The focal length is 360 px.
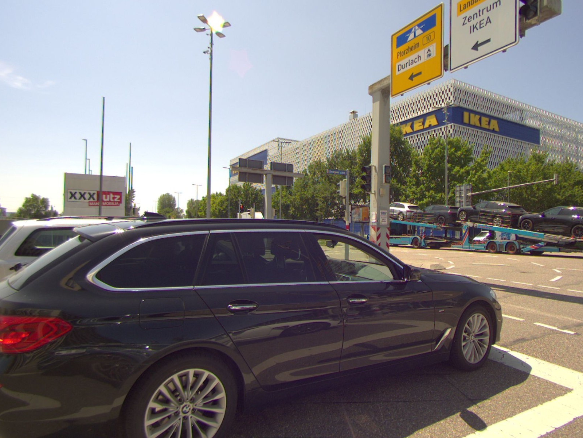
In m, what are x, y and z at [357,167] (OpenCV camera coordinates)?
(12.44, -9.23, 67.01)

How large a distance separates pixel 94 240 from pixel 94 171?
35536 millimetres

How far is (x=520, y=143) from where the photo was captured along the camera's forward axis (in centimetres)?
7957

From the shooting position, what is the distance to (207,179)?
23.2m

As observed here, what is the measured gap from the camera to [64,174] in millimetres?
32278

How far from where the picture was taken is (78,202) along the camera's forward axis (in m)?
32.7

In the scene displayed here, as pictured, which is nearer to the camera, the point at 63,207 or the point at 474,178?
the point at 63,207

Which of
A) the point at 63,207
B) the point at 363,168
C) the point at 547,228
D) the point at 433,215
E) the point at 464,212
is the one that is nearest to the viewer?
the point at 363,168

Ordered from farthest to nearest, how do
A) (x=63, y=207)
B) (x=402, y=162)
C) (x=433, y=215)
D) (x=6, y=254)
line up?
(x=402, y=162) > (x=63, y=207) > (x=433, y=215) > (x=6, y=254)

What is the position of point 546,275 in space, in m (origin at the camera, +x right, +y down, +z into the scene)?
(7.45, 1.59, 10.45)

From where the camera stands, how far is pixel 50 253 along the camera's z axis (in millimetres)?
2096

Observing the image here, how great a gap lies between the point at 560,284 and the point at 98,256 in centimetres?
1058

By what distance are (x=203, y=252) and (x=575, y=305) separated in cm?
731

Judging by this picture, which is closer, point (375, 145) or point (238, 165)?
point (375, 145)

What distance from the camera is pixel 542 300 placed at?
6859mm

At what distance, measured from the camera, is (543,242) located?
20343mm

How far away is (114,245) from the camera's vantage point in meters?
2.27

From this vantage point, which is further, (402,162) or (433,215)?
(402,162)

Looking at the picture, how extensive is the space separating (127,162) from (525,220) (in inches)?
1639

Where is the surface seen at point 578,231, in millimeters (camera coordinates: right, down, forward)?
(15173, 657, 18901)

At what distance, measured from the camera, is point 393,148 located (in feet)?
204

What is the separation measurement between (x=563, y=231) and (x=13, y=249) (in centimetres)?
2387

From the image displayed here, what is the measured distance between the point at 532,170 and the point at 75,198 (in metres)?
56.9
